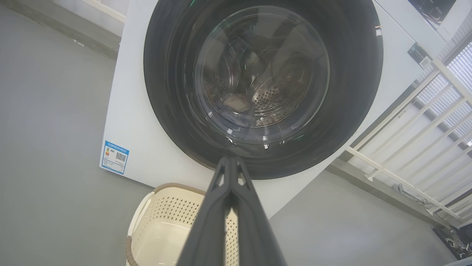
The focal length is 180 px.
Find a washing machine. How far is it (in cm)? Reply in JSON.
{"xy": [258, 79], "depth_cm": 42.0}
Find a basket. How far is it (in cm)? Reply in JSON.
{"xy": [166, 212], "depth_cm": 50.1}
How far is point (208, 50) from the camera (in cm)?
37.8
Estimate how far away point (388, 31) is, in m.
0.34
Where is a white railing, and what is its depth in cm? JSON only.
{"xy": [407, 153], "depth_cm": 150.3}
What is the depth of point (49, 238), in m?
0.36
